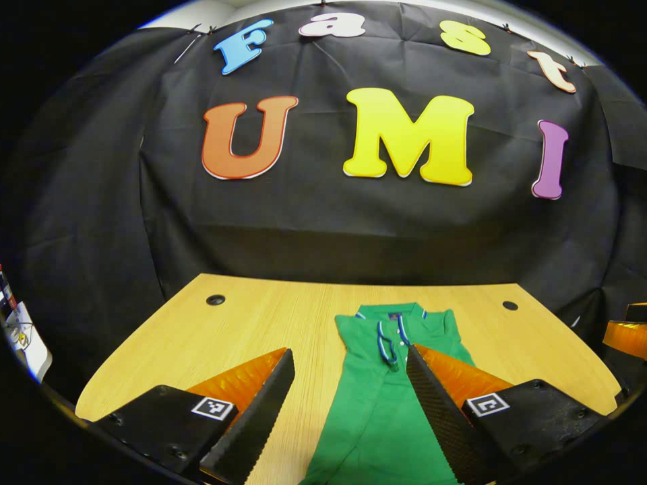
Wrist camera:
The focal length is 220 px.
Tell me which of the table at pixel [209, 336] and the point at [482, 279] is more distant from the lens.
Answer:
The point at [482, 279].
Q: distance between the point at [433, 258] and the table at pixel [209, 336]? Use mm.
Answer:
607 millimeters.
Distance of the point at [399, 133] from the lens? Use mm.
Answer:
434 millimeters.
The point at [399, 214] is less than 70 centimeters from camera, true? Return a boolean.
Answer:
True
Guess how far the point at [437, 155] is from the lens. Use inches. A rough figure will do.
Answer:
17 inches.
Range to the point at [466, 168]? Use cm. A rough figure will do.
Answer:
44 centimeters.
